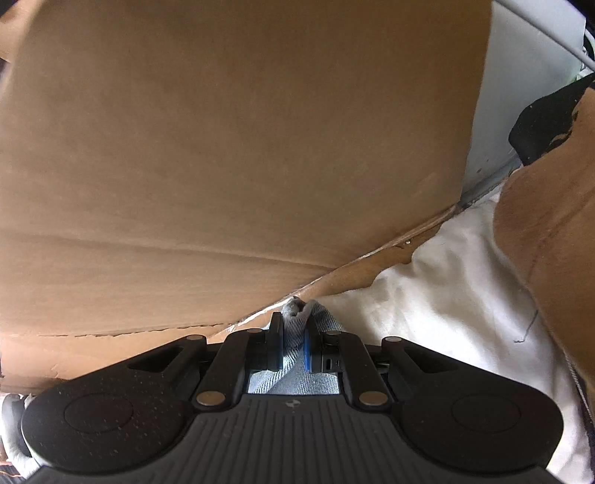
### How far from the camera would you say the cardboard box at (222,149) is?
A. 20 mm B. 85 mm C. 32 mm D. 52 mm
D

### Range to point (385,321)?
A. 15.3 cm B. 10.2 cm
A

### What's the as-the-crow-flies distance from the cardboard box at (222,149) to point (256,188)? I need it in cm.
1.9 cm.

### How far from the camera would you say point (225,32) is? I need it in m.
0.029 m.

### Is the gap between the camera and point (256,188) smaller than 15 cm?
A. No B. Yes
B

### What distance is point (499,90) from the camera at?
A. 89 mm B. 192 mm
A

